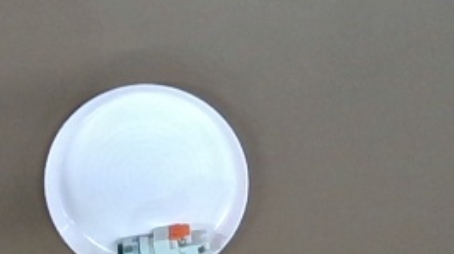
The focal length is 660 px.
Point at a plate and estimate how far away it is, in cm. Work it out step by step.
Pixel: (145, 157)
Opposite edges: (45, 183), (248, 183)
Size in pixels = 248 - 45 = 203 px
Physical size ~ 18.5 cm
Depth = focal length * physical size / size in pixels = 660 * 18.5 / 203 = 60.1 cm
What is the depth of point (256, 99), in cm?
60.3
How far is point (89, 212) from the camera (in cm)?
62.0
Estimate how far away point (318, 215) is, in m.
0.621
